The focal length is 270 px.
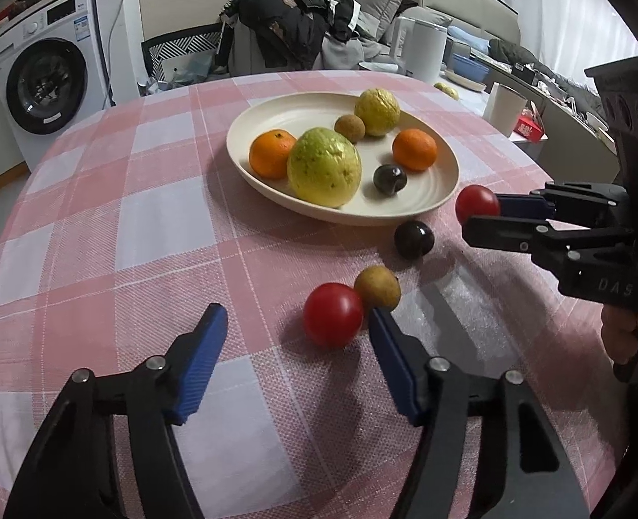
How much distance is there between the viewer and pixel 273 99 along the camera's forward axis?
235 millimetres

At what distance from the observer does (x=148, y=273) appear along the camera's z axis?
14.0cm

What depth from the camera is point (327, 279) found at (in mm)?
153

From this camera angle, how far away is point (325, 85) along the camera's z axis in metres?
0.348

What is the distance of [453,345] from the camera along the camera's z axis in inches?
5.33

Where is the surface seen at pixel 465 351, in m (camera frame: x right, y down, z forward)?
(0.084, 0.053, 0.134)

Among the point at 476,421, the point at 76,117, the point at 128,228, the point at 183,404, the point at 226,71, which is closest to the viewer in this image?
the point at 183,404

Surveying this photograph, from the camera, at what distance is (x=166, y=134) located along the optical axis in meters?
0.232

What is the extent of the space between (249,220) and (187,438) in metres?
0.136

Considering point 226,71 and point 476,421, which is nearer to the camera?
point 476,421

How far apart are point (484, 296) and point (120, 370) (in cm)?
21.9

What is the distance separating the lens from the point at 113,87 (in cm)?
77.5

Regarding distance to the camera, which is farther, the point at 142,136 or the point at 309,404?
the point at 142,136

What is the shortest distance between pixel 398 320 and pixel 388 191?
0.096 meters

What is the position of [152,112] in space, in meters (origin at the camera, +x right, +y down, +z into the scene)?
(-0.213, -0.188, 0.266)

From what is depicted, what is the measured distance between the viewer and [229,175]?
0.198 metres

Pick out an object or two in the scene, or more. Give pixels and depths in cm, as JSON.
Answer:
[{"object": "brown longan", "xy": [378, 287], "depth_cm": 13.1}, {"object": "smaller tomato", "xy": [333, 321], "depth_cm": 11.5}]

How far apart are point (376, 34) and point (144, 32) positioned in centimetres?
136.6
